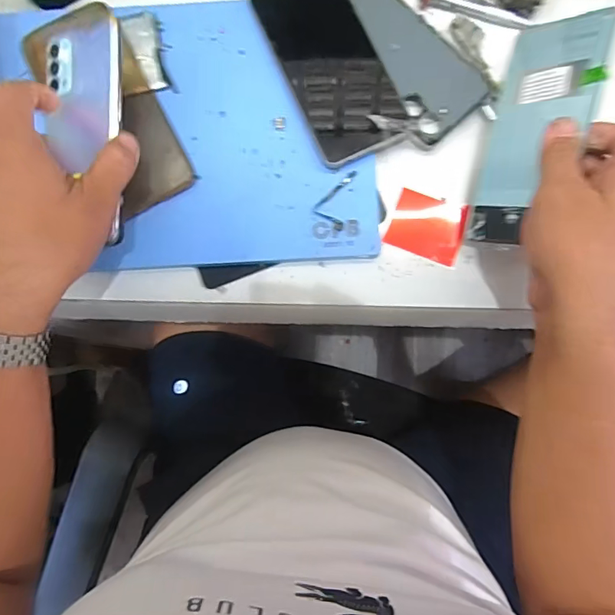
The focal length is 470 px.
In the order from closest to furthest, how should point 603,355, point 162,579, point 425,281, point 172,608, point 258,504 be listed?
point 172,608 → point 162,579 → point 603,355 → point 258,504 → point 425,281

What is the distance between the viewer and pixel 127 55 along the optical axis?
0.395m

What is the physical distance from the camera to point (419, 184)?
0.388m

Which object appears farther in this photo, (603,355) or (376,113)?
(376,113)

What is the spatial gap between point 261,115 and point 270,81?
30 millimetres

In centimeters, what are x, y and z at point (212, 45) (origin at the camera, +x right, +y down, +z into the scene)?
(-7.8, -21.4, 40.5)

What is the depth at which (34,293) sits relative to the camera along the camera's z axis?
0.278 metres

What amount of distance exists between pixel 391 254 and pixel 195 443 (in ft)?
1.194

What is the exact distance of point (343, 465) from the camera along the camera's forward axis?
1.244 ft

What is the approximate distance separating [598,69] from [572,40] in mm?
32

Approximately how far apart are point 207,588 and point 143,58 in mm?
389

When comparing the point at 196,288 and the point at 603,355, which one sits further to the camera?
the point at 196,288

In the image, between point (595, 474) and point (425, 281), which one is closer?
point (595, 474)

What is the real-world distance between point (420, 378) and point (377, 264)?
792 mm

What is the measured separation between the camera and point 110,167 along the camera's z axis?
306mm

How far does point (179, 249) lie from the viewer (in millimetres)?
383

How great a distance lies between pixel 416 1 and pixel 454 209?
17.4 centimetres

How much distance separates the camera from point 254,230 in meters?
0.383

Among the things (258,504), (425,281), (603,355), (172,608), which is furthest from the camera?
(425,281)

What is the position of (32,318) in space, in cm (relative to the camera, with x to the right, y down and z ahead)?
(-16.4, 0.7, 28.1)

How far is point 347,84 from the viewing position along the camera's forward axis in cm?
38.6

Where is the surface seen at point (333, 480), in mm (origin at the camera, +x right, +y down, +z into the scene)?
(20, 134, 353)

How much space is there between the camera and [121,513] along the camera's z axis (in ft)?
1.560
